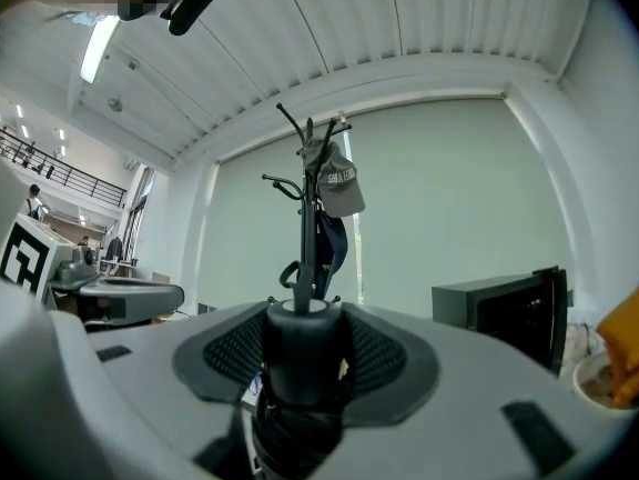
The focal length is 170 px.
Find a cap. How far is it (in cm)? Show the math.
Location: (341, 193)
Endpoints: (317, 184), (356, 175)
Span in the image = √((356 - 317)² + (184 - 175)²) = 40 px
Actual span ≈ 11.4 cm
Depth = focal length × actual span / span in the image = 170 × 11.4 / 40 = 48.5 cm
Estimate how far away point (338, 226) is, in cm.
50.1
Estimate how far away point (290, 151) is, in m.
1.614
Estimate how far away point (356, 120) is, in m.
1.408
